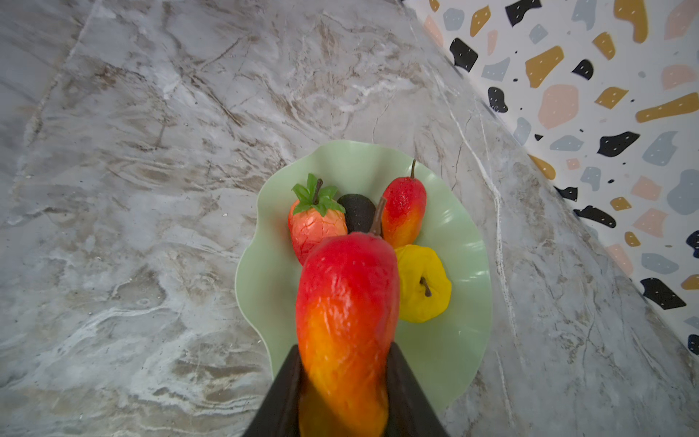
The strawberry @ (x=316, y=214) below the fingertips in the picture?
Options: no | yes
no

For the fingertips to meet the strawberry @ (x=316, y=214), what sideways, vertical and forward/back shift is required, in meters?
Left by 0.019 m, up by 0.003 m and forward by 0.107 m.

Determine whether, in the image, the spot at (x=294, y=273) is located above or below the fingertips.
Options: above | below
above

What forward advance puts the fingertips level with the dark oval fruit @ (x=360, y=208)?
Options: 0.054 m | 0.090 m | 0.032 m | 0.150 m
0.150 m

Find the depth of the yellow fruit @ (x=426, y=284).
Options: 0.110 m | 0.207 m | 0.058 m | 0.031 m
0.207 m

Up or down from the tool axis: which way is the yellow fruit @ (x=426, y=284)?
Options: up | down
down

